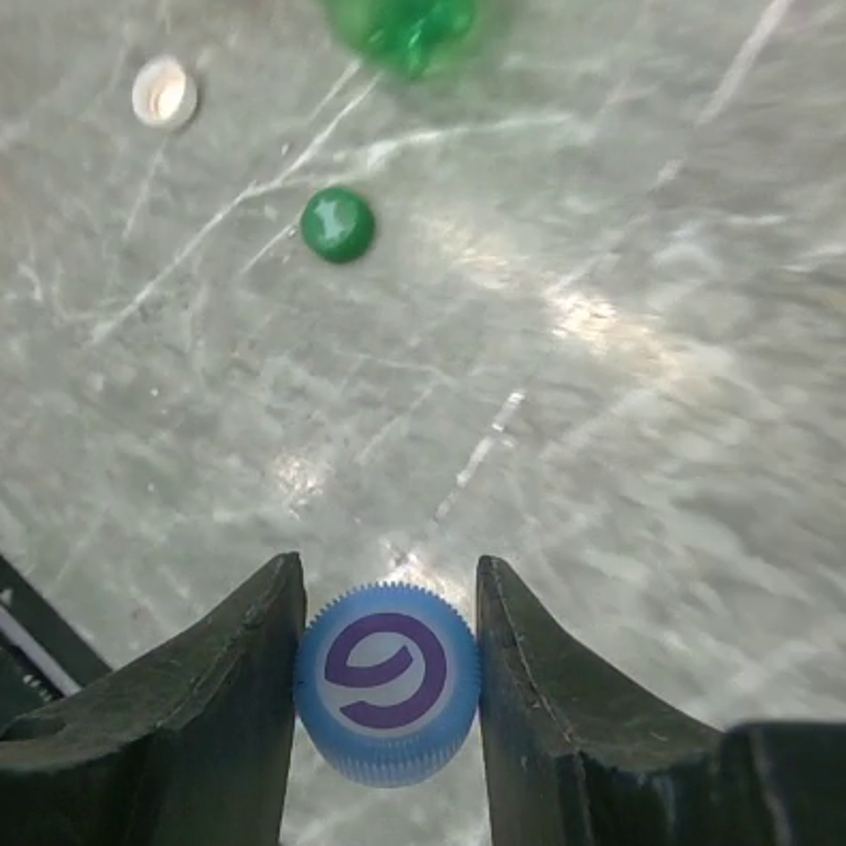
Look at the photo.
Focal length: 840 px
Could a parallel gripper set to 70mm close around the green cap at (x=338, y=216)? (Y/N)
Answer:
Y
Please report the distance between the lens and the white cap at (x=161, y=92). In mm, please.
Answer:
402mm from the camera.
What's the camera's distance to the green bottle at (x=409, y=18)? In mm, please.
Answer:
Roughly 319mm from the viewpoint.
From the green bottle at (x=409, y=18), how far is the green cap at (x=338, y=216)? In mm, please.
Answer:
I get 79mm.
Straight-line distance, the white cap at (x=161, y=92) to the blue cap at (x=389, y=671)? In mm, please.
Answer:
Looks like 367mm.
